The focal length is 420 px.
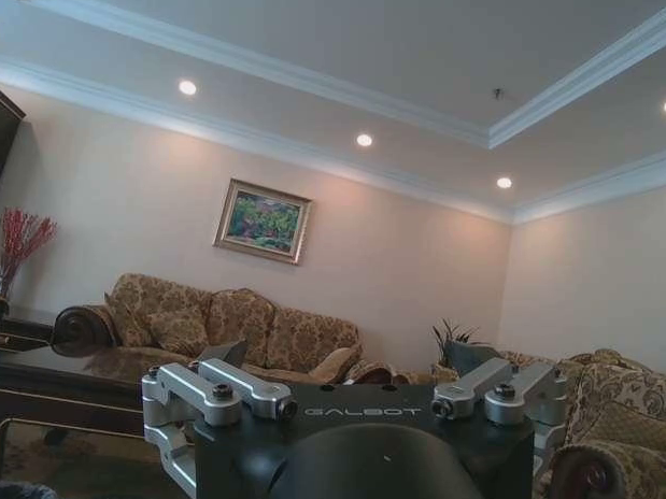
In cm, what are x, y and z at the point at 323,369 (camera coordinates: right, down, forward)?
(-7.6, 93.6, 328.5)

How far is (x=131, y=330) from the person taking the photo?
285.0 cm

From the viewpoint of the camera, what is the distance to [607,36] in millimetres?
2237

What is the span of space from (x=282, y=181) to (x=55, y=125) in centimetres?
201.5

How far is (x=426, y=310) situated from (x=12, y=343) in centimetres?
334.5

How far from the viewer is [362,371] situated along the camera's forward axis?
3020 mm

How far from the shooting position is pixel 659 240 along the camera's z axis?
9.664 ft

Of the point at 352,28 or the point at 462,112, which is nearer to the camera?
the point at 352,28

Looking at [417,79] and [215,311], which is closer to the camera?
[417,79]

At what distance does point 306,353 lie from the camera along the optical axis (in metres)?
3.50

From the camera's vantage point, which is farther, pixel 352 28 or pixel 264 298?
pixel 264 298

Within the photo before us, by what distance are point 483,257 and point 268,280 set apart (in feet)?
7.39

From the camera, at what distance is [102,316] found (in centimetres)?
271.4

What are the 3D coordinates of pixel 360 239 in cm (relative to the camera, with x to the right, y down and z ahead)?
(27.2, -9.9, 413.9)

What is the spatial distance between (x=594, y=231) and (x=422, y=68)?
2036 mm

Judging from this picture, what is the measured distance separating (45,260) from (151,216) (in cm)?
90.4

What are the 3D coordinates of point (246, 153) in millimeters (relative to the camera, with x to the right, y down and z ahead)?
(-813, -909, 3978)

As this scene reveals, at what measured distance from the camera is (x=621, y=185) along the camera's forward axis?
3344 millimetres

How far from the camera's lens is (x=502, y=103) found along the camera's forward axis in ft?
9.89

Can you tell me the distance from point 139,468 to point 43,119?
121.67 inches

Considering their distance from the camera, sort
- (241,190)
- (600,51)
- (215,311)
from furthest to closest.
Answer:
(241,190) → (215,311) → (600,51)

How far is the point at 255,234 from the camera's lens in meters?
3.89

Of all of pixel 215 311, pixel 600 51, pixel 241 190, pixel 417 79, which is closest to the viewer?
pixel 600 51
